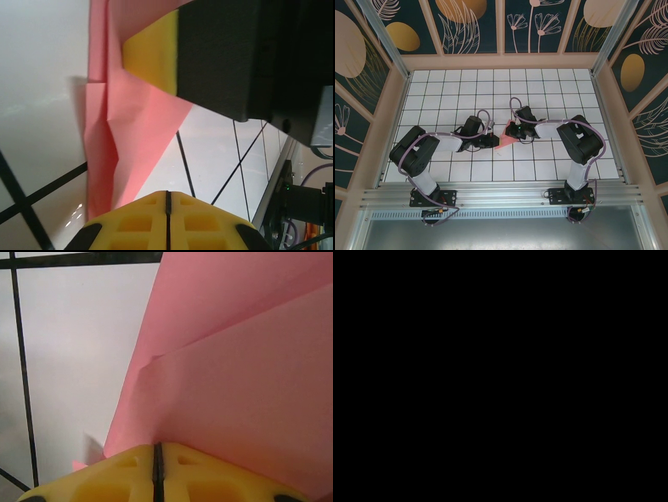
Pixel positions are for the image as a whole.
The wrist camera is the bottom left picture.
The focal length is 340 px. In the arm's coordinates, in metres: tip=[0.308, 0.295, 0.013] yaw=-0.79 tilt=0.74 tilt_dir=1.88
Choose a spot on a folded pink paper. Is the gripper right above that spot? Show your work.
Folded pink paper: pixel (287, 297)
Going straight down, the gripper lands at: (163, 458)
Offset right in the image ~ 0.032 m
Offset up in the image ~ 0.045 m
Image right, in the arm's axes = (cos(yaw), sin(yaw)) = (cos(-0.79), sin(-0.79)) = (0.704, -0.710)
Image up, in the arm's axes = (-sin(yaw), cos(yaw)) = (0.710, 0.704)
Move = offset right * image right + offset up * image up = 0.032 * (0.704, -0.710) + 0.045 * (0.710, 0.704) = (0.054, 0.009) m
New position = tip + move = (0.308, 0.295) + (0.054, 0.009) = (0.362, 0.304) m
Distance to move = sqrt(0.054**2 + 0.009**2) = 0.055 m
Lined up (within 0.02 m)? 0.055 >= 0.02, so no
